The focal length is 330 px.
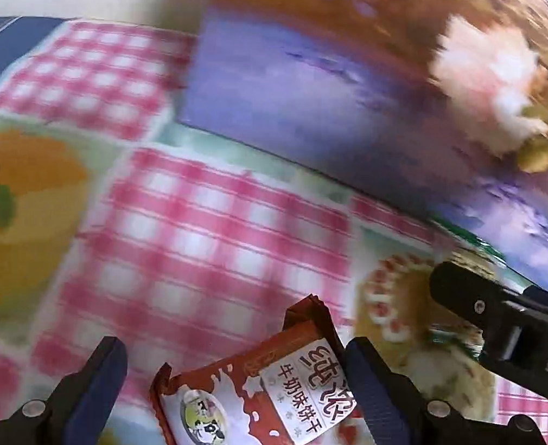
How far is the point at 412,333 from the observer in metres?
0.170

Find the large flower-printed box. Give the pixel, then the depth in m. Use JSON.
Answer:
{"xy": [424, 45], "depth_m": 0.143}

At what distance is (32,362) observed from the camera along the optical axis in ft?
0.338

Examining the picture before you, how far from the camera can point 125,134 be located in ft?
0.598

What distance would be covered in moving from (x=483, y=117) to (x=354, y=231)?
107 millimetres

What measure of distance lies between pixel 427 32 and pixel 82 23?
0.296 metres

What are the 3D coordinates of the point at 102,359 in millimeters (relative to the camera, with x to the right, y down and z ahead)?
(-51, 41, 83)

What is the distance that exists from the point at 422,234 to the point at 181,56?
8.98 inches

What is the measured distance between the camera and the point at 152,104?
20.2 cm

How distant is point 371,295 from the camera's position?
17.5 cm

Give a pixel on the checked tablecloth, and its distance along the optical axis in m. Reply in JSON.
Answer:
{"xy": [181, 228], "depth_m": 0.160}

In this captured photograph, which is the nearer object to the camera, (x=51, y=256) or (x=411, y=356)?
(x=51, y=256)

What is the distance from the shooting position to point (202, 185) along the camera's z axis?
17.8cm

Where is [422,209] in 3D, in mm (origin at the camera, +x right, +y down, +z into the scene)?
(99, -10, 205)

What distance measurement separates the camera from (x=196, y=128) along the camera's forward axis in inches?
7.77

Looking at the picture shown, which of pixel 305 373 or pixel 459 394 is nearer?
pixel 305 373

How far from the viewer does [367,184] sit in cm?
20.2

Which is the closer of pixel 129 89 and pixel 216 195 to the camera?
pixel 216 195

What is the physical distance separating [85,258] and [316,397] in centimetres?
11.7

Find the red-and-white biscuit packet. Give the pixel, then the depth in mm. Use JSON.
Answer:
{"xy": [253, 395], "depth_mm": 98}
